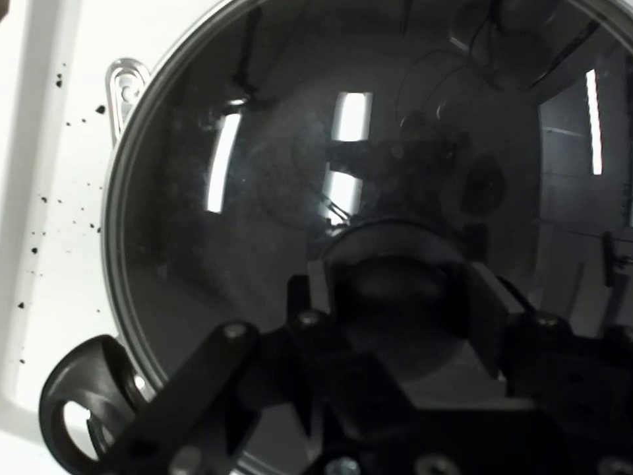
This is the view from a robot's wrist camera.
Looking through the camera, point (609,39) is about 199 millimeters away.
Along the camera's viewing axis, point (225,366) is 104 millimeters out.
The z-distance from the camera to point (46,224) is 355 millimeters.
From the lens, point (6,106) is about 345 millimeters away.
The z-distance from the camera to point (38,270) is 364 millimeters.
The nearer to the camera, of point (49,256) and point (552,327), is point (552,327).
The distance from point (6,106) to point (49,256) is 112 millimeters.
